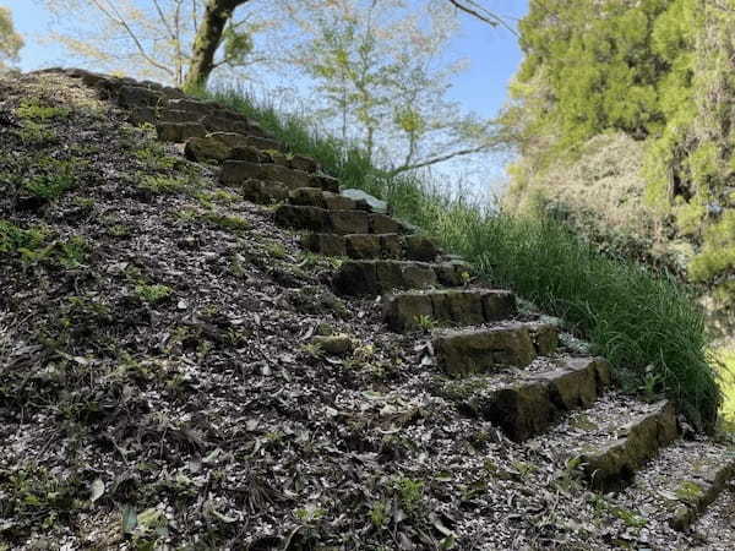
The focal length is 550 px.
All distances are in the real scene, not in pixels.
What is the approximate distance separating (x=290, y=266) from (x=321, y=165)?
2955 millimetres

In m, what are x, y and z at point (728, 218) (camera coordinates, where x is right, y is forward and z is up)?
(5.81, 8.92, 0.92)

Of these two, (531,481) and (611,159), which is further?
(611,159)

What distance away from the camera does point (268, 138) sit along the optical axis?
5.75m

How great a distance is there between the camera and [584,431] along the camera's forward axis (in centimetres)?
256

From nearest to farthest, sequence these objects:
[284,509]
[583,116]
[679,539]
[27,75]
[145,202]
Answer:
[284,509]
[679,539]
[145,202]
[27,75]
[583,116]

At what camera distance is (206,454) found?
174 centimetres

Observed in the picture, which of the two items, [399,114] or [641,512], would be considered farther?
[399,114]

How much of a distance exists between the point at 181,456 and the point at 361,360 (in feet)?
3.15

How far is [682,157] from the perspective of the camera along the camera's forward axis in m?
9.91

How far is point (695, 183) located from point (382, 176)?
6467 mm

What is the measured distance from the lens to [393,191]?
5.41 m

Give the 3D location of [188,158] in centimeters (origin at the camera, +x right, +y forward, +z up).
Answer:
(-143, 442, 93)

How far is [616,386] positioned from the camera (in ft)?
10.3

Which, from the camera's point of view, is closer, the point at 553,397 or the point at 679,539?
the point at 679,539

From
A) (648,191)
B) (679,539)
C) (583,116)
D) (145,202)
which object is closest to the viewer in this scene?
(679,539)

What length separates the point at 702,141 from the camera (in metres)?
9.40

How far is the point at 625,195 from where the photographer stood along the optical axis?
10406mm

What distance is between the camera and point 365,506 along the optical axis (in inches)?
67.0

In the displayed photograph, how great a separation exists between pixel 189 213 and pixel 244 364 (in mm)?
1391

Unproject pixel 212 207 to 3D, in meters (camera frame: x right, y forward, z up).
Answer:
(-0.97, 3.47, 0.43)

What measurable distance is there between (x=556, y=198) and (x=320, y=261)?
27.7 feet

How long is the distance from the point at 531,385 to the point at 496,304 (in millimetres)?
906
